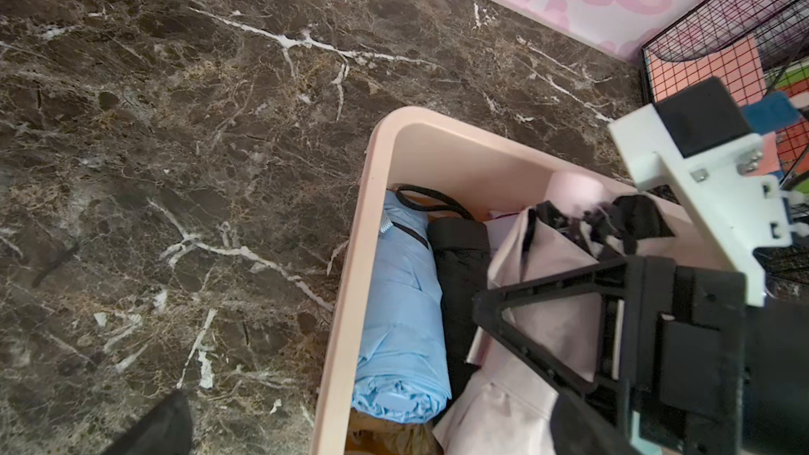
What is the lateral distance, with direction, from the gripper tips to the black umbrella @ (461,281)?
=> Right: 65 millimeters.
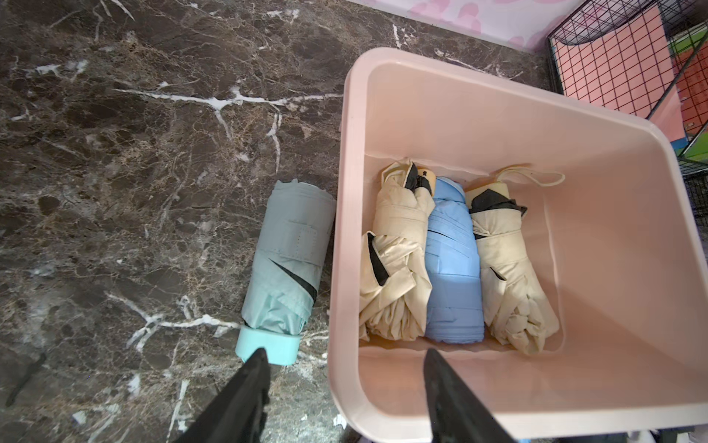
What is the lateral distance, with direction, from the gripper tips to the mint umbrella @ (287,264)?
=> Left: 53 millimeters.
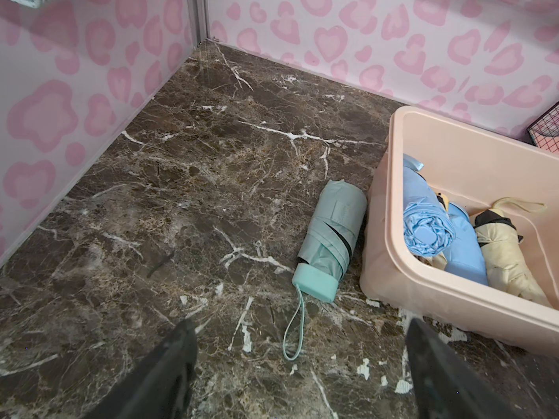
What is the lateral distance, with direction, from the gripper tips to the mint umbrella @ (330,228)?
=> Right: 40 millimeters.
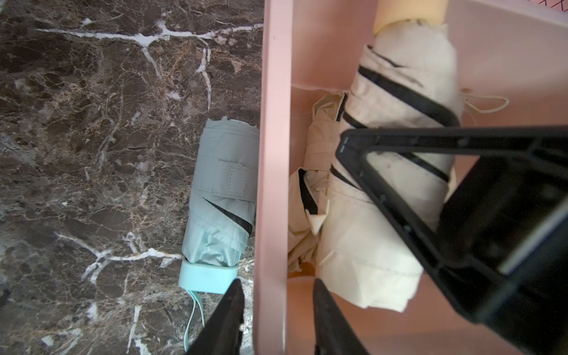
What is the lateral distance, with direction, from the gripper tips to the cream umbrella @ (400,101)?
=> Right: 56 millimeters.
